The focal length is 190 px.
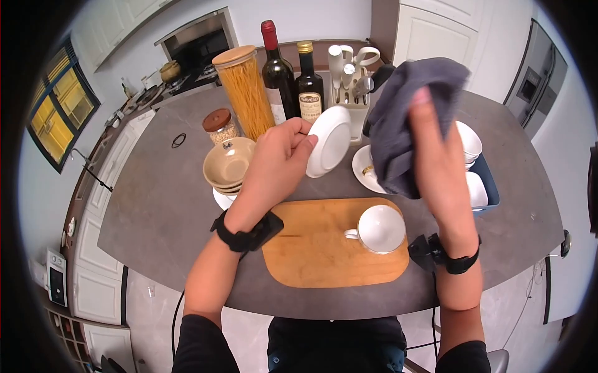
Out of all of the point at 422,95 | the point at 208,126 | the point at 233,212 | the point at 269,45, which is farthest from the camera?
the point at 208,126

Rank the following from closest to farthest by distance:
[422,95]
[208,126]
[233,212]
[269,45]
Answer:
[422,95], [233,212], [269,45], [208,126]

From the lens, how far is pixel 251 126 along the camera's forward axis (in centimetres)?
47.3

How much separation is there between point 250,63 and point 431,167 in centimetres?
39.8

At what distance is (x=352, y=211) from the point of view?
399 millimetres

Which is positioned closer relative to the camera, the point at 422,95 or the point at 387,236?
the point at 422,95

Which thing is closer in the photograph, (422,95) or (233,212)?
(422,95)

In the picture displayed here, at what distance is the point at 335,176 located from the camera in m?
0.443

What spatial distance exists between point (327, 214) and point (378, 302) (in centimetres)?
21.2

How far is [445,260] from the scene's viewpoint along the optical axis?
193mm

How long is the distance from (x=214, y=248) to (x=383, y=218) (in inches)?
10.97

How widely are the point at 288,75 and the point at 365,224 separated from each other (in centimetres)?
34.9

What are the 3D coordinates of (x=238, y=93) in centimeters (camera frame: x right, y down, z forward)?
(-16.9, -22.2, 38.1)

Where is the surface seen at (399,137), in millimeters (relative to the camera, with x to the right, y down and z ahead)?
(76, -45, 150)

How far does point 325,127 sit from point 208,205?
362mm

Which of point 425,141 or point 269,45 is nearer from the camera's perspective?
point 425,141

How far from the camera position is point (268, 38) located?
0.293m

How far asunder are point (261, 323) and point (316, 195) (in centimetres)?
114.4

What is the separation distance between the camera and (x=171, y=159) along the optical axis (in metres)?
0.550

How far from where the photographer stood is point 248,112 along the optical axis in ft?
1.433

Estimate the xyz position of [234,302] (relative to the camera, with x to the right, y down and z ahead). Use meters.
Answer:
(-0.160, 0.235, 0.324)

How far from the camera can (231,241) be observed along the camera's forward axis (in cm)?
22.9

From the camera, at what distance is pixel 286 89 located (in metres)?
0.408
